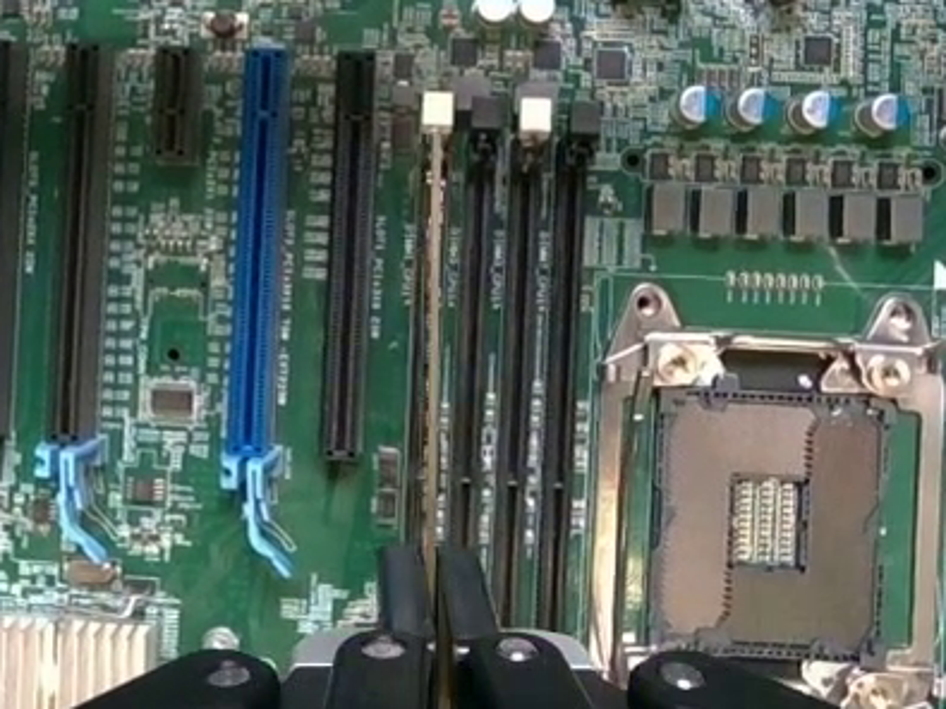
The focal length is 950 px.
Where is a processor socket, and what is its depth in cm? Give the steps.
Position in the image: (769, 499)
Edges: (764, 657), (776, 394)
Apparent size = √((776 − 764)² + (657 − 394)²) = 263 px
Physical size ≈ 5.9 cm
Depth = focal length × physical size / apparent size = 950 × 5.9 / 263 = 21.3 cm
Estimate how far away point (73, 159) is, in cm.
21.7
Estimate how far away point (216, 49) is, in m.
0.219
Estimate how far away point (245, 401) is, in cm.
20.9
